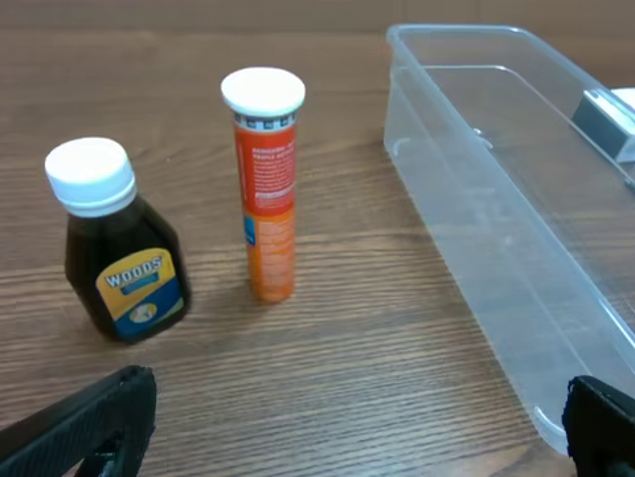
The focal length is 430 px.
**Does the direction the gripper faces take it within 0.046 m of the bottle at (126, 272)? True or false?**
False

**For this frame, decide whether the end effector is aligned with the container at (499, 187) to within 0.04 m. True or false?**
False

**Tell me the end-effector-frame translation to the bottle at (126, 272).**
0.108 m left, 0.029 m down, 0.101 m forward

